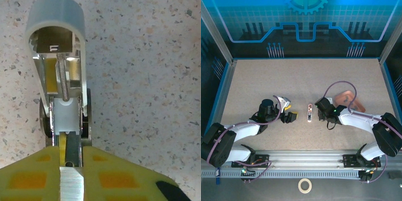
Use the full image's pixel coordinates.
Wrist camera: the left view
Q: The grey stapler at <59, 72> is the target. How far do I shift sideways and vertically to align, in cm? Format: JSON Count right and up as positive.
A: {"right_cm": -0.5, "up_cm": 3.3}
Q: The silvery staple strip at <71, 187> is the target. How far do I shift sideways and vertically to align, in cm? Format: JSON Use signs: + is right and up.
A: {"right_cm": 0.0, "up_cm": -2.5}
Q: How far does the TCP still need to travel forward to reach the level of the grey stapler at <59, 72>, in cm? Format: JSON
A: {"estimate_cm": 1.6}
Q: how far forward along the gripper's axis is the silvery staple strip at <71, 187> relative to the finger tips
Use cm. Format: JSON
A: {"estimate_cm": 0.5}
